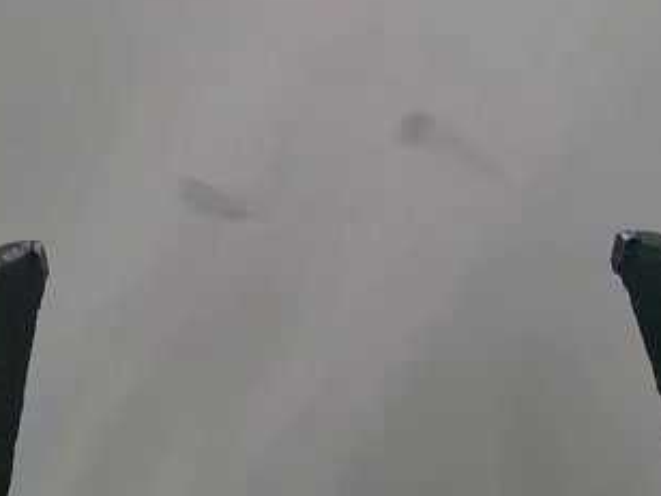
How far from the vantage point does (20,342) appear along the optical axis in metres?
0.091

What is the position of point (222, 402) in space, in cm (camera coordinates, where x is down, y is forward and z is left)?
(2.8, 15.2, 2.0)

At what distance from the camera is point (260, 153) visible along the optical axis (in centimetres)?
18.5

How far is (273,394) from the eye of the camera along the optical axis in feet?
0.501

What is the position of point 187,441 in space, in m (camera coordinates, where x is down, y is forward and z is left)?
(0.033, 0.145, 0.025)

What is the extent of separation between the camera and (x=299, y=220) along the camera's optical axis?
177 millimetres

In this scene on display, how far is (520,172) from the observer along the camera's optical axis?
0.176 metres

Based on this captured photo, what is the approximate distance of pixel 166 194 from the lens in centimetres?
18.2

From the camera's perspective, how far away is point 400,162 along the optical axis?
18.2cm

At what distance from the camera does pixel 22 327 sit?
9.1 cm

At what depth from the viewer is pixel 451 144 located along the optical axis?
0.599 feet
